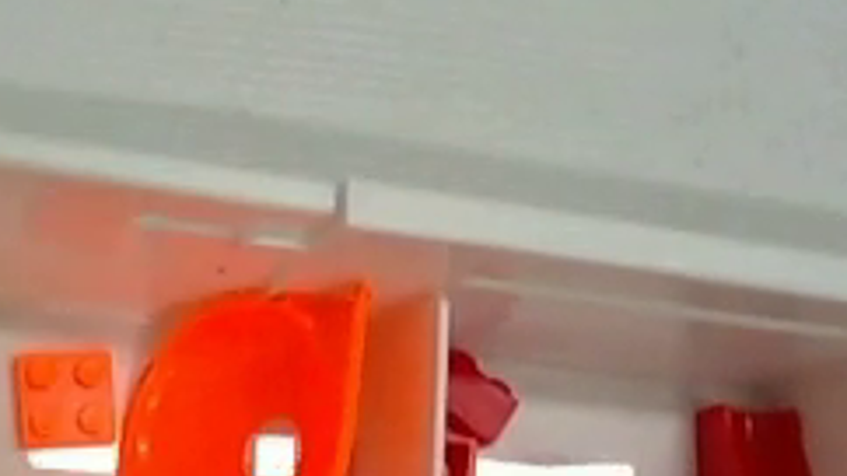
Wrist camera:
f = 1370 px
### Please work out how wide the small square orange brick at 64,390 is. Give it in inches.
0.6 inches

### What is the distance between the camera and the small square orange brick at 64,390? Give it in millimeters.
231 millimeters

